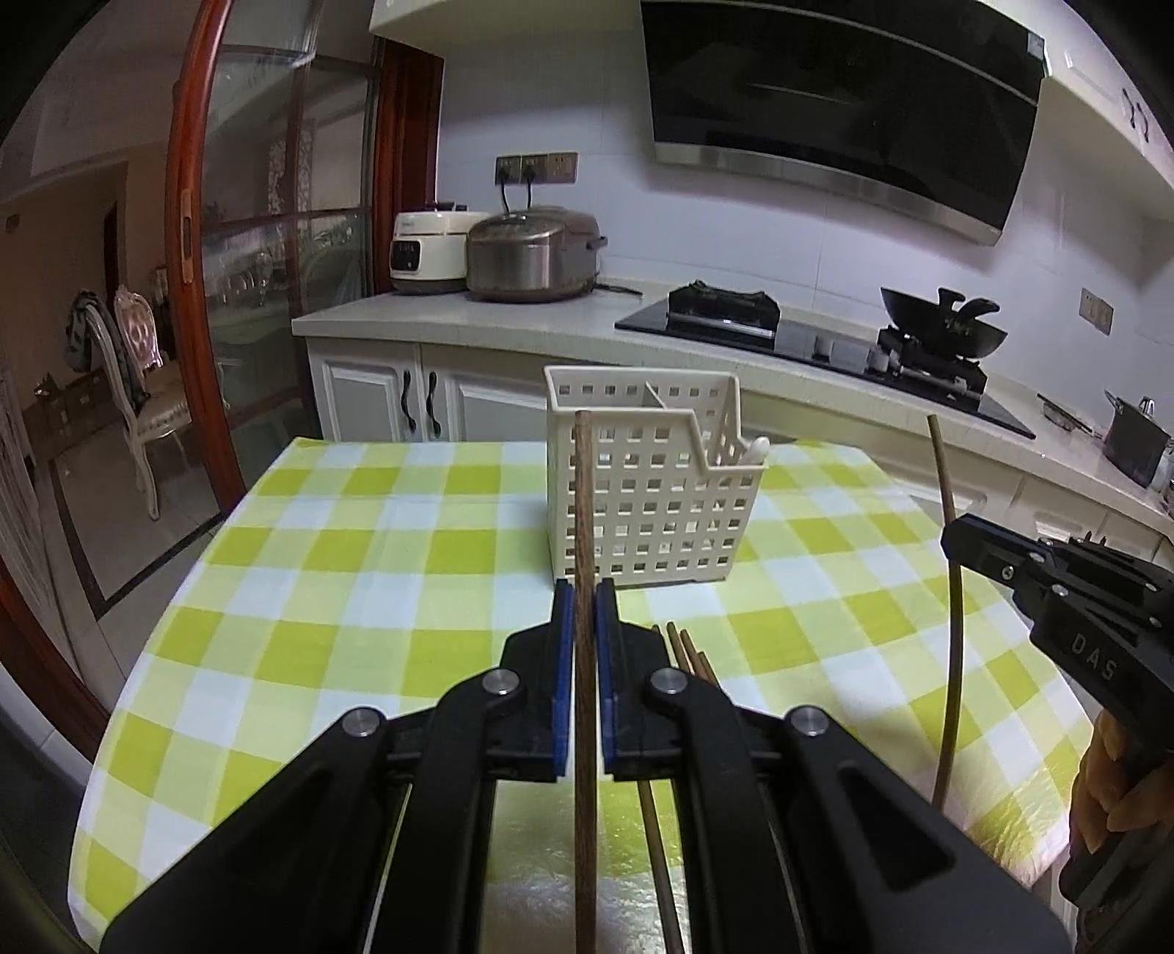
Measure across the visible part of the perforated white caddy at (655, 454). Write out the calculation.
Physical size ~ 16.2 cm
Endpoints: (654, 369), (658, 584)
Size in the image = sqrt((658 - 654)**2 + (584 - 369)**2) = 215 px
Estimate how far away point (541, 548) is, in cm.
37.8
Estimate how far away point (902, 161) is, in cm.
62.6
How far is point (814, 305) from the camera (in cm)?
101.1
